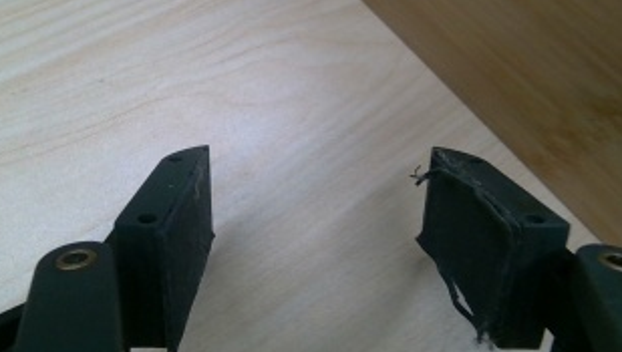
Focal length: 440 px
From where this photo was taken, how far away is the spot at pixel (x=411, y=294) in inches? Number only.
4.3
From where this photo was taken, how far away is the spot at pixel (x=341, y=109) in inches? Number only.
5.2
From where this photo was taken, how far away is the spot at pixel (x=149, y=216) in inches? Number only.
2.8
From where this photo was taken, how far away is the spot at pixel (x=476, y=248) in inches? Number only.
3.2
